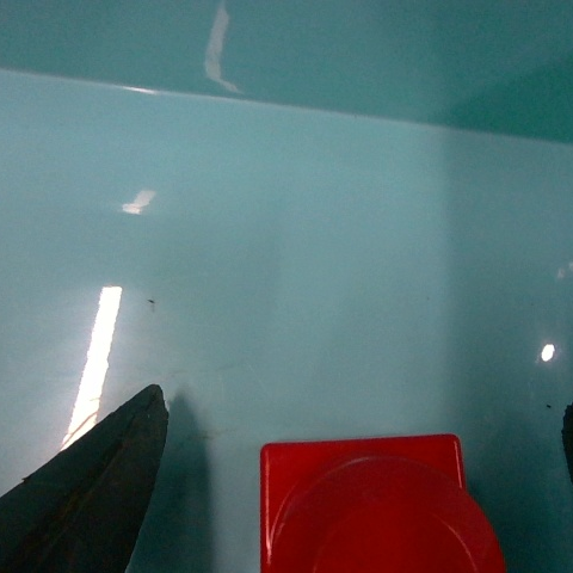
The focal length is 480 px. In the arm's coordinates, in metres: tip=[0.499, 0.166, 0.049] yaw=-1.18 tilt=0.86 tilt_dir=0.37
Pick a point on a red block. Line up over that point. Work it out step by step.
Red block: pixel (367, 509)
Going straight down, the gripper lands at: (362, 408)
Gap right in the image: about -0.003 m
Gap up in the image: about -0.017 m
Image right, in the arm's axes = (cos(yaw), sin(yaw)) = (cos(-1.18), sin(-1.18)) = (0.381, -0.925)
Image up, in the arm's axes = (-sin(yaw), cos(yaw)) = (0.925, 0.381)
Move = gap right * image right + gap up * image up = -0.003 * (0.381, -0.925) + (-0.017) * (0.925, 0.381) = (-0.017, -0.004) m
Target = tip + move = (0.499, 0.166) + (-0.017, -0.004) = (0.482, 0.162) m
Length of the move = sqrt((-0.017)^2 + (-0.004)^2) = 0.017 m
Lined up already (within 0.02 m)? 0.017 < 0.02, so yes
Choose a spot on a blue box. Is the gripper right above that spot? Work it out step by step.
Blue box: pixel (314, 240)
Going straight down, the gripper lands at: (362, 408)
Gap right in the image: about -0.011 m
Gap up in the image: about 0.040 m
Image right, in the arm's axes = (cos(yaw), sin(yaw)) = (cos(-1.18), sin(-1.18)) = (0.381, -0.925)
Image up, in the arm's axes = (-sin(yaw), cos(yaw)) = (0.925, 0.381)
Move = gap right * image right + gap up * image up = -0.011 * (0.381, -0.925) + 0.040 * (0.925, 0.381) = (0.033, 0.025) m
Target = tip + move = (0.499, 0.166) + (0.033, 0.025) = (0.532, 0.191) m
Length of the move = sqrt(0.033^2 + 0.025^2) = 0.041 m
Lined up (within 0.02 m)? 0.041 >= 0.02, so no
